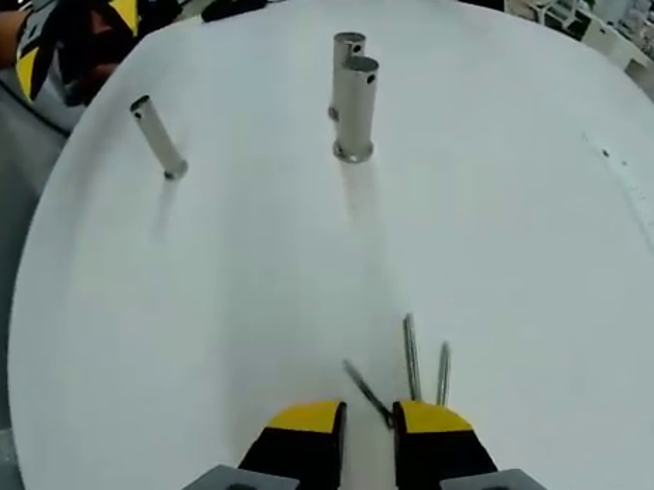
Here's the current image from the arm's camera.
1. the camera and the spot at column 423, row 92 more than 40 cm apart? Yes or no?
no
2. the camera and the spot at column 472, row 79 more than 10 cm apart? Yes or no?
yes
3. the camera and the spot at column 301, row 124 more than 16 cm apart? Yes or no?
yes
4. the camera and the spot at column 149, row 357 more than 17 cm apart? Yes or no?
no
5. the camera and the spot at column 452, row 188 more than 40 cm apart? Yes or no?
no
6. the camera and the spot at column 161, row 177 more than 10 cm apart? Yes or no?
yes
